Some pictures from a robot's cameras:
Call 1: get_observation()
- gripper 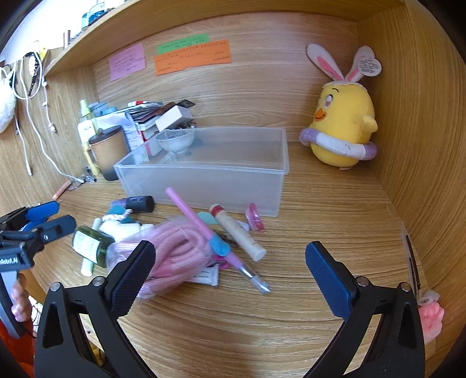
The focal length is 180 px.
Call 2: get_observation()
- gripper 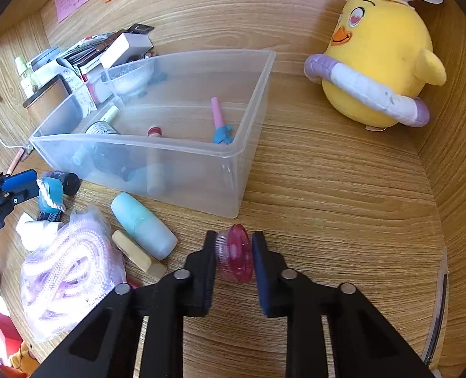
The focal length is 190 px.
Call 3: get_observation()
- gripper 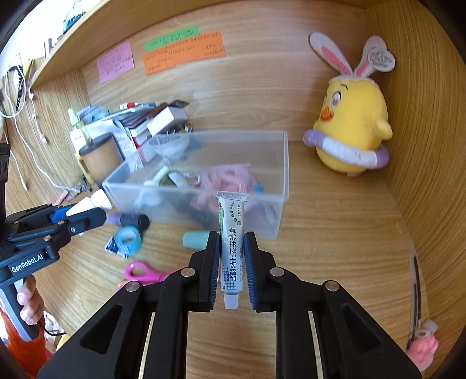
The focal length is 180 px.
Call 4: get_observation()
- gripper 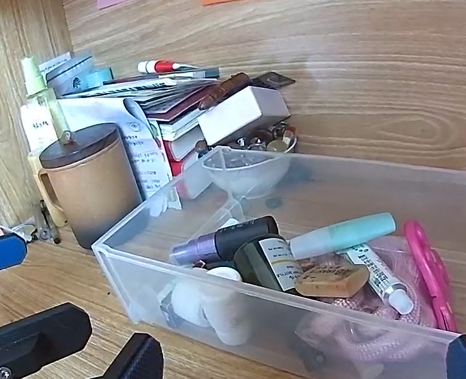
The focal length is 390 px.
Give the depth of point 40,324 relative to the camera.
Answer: Approximately 116 millimeters
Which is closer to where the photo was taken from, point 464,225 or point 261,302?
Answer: Point 261,302
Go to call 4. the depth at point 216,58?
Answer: Approximately 453 millimeters
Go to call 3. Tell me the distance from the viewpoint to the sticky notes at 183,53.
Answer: Approximately 300 millimeters
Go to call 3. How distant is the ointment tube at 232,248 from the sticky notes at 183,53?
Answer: Approximately 409 millimeters
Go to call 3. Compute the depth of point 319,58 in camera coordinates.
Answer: Approximately 253 millimeters
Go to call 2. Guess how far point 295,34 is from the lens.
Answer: Approximately 218 millimeters
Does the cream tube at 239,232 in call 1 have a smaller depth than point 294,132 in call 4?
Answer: Yes
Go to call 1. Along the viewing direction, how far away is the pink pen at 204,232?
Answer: Approximately 182 millimeters
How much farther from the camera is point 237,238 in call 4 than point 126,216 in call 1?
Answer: 72 millimeters
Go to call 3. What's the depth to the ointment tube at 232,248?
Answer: Approximately 107 millimeters
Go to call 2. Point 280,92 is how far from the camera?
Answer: Approximately 244 millimeters
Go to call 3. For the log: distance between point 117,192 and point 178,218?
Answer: Approximately 99 millimeters
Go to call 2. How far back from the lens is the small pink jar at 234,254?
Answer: Approximately 99 millimeters
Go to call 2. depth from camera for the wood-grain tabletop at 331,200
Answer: Approximately 141 millimeters
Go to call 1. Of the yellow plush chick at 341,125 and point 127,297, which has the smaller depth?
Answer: Point 127,297
